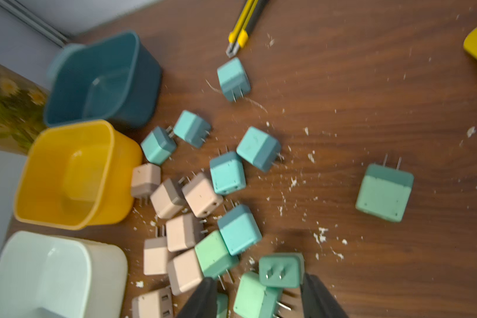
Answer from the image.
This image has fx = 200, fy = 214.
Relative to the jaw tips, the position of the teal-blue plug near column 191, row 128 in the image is higher.
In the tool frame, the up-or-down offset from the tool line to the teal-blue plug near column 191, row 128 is 0.009 meters up.
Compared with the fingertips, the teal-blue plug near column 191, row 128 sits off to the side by 0.101 meters to the left.
